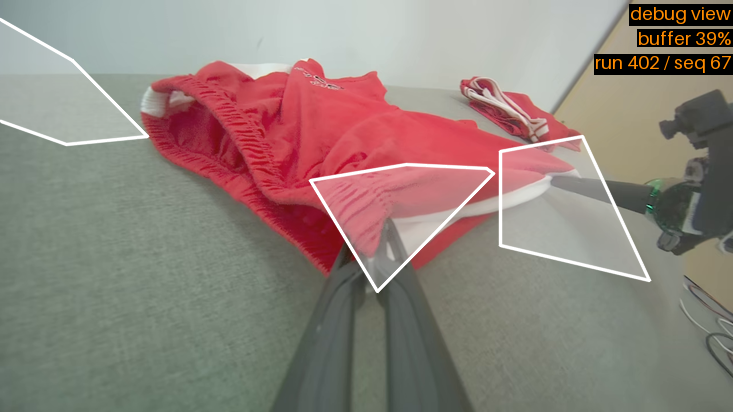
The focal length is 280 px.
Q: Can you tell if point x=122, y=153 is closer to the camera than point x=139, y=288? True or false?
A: false
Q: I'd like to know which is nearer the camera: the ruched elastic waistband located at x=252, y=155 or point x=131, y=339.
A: point x=131, y=339
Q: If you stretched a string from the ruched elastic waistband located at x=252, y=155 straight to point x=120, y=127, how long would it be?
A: 12.2 cm
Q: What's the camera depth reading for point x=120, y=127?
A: 19.0 cm
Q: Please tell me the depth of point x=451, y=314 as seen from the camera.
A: 17.0 cm
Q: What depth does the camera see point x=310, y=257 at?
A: 15.1 cm
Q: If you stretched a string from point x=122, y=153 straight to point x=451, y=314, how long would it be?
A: 23.1 cm
